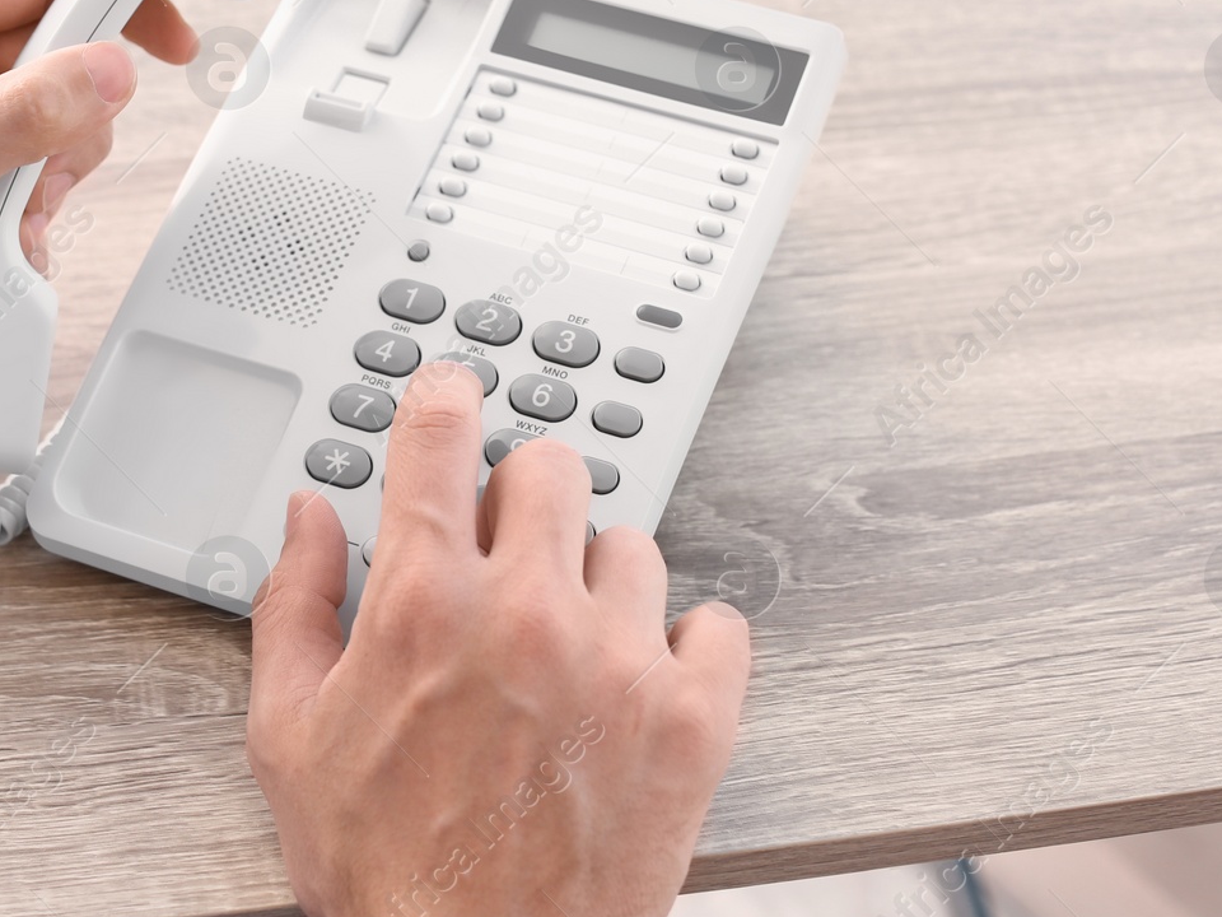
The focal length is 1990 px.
[request] Determine the length of the telephone display screen near column 652, row 55.
[reply] The estimate for the length of the telephone display screen near column 652, row 55 is 8.2 cm.
[request] Estimate how far from the lens the telephone display screen near column 652, row 55 is.
[reply] The telephone display screen near column 652, row 55 is at a depth of 55.3 cm.
